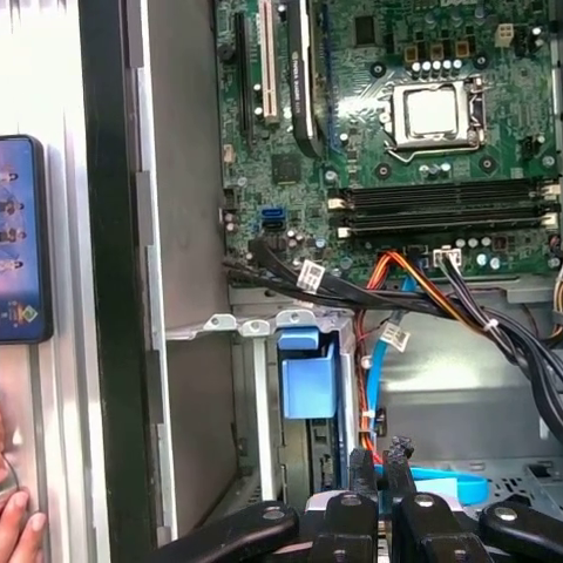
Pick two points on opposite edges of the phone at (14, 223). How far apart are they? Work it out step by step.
Real size ≈ 16.5 cm
Edges: (14, 135), (14, 343)
Size in the image = 343 − 135 = 208 px
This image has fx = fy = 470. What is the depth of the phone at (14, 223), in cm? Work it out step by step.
Depth = focal length × real size / size in the image = 470 × 16.5 / 208 = 37.3 cm
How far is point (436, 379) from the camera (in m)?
0.356
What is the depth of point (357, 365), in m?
0.284
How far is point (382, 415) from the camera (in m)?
0.336
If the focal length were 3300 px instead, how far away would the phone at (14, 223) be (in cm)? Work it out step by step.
Depth = focal length × real size / size in the image = 3300 × 16.5 / 208 = 261.8 cm
